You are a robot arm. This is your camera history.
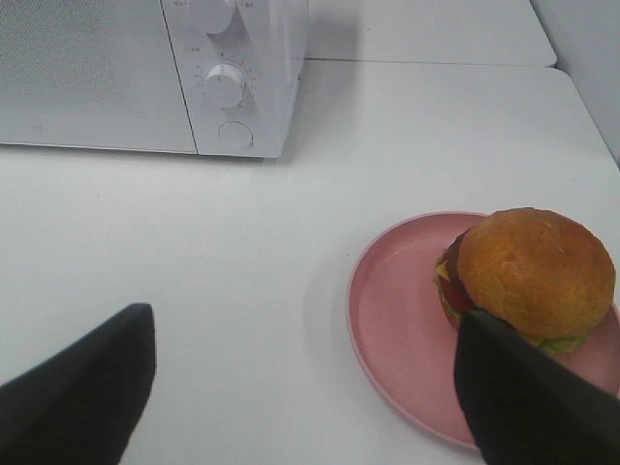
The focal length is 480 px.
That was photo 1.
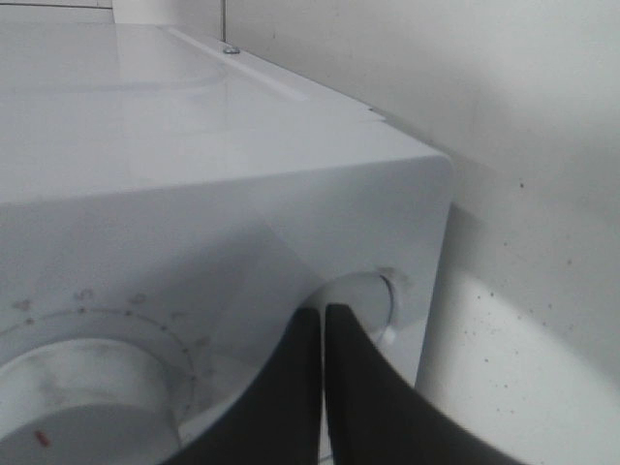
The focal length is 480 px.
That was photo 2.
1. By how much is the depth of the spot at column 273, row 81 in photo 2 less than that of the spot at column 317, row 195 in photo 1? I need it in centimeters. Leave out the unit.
30.9
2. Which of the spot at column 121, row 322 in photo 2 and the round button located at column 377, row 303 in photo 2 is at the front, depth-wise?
spot at column 121, row 322 in photo 2
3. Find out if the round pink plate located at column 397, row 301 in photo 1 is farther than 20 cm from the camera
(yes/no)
Yes.
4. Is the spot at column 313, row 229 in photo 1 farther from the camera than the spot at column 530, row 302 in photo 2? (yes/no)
Yes.
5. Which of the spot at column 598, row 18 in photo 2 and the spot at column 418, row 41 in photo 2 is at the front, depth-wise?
spot at column 598, row 18 in photo 2
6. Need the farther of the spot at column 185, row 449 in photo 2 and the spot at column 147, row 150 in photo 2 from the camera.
spot at column 147, row 150 in photo 2
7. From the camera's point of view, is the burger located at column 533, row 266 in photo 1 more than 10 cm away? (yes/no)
Yes.
